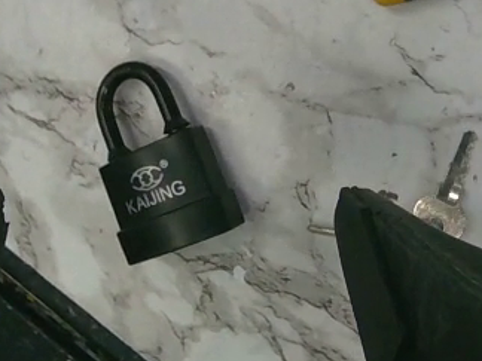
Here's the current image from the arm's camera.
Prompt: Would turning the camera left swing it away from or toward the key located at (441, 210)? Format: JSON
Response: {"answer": "away from"}

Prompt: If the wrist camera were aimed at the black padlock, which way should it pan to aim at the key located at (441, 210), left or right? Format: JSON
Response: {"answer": "right"}

